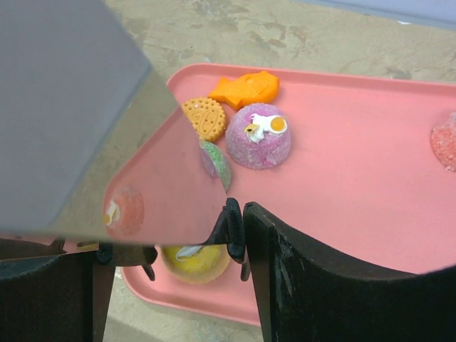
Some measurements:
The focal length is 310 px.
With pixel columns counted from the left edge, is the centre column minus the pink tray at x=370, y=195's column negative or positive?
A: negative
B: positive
A: negative
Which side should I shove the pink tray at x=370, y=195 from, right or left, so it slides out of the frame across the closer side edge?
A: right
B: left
B: left
